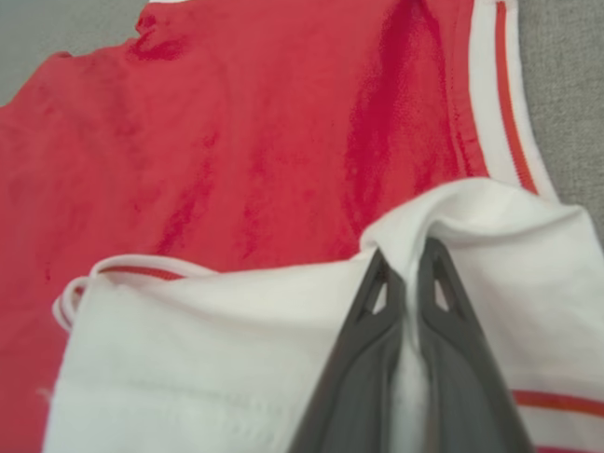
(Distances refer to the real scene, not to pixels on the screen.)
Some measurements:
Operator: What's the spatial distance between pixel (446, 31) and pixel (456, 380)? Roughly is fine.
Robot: Approx. 0.13 m.
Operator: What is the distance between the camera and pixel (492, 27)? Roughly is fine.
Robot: Approx. 0.15 m.
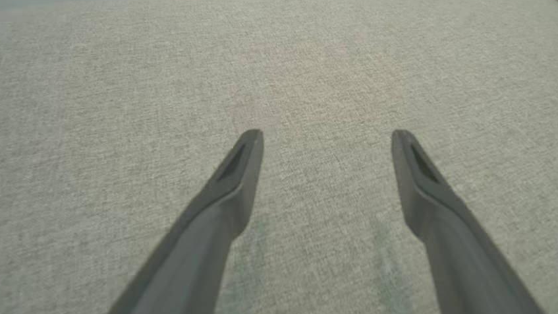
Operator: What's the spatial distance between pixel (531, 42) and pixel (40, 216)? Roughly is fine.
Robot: Approx. 0.34 m.
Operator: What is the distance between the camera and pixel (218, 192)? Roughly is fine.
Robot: Approx. 0.08 m.
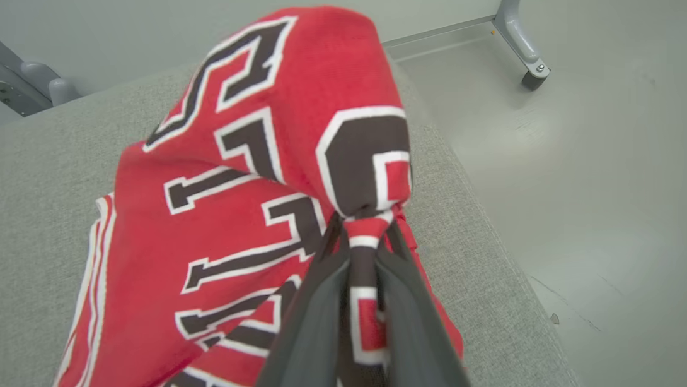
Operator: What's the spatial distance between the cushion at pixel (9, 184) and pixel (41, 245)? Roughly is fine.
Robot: Approx. 0.08 m.
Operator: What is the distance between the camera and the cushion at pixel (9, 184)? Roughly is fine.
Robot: Approx. 0.25 m.
